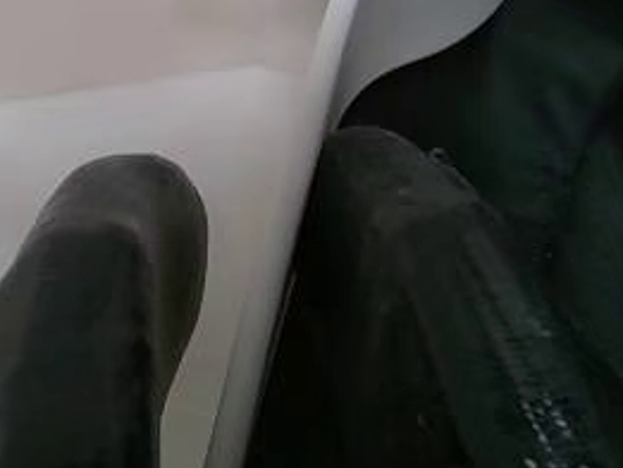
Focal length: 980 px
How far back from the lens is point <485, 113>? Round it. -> around 12 cm
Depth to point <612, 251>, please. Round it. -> around 12 cm
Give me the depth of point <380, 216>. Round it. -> around 8 cm
